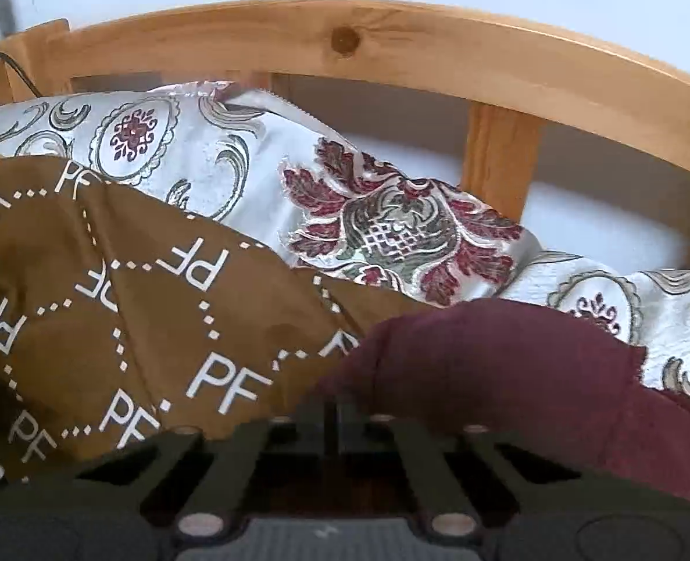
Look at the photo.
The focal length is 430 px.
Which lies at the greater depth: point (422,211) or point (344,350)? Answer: Point (422,211)
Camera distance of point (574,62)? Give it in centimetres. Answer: ~19.1 cm
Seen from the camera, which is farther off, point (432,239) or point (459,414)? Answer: Point (432,239)
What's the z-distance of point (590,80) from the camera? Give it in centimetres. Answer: ~19.2 cm
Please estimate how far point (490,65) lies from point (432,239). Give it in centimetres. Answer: ~11.0 cm
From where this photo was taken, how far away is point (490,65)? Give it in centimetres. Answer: ~21.4 cm
